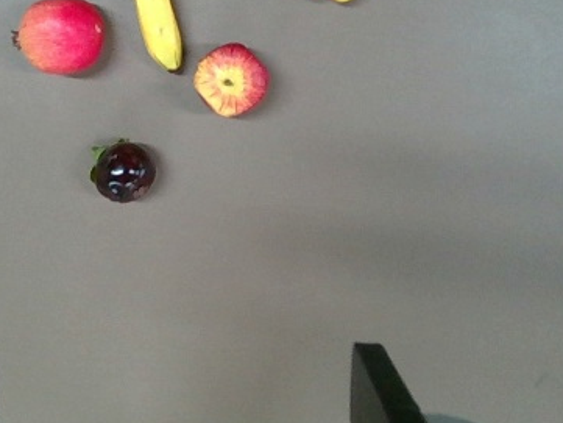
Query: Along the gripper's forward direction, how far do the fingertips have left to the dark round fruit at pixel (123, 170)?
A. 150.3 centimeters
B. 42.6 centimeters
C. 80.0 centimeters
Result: B.
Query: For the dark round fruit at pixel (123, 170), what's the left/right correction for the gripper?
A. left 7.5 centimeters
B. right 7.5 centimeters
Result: A.
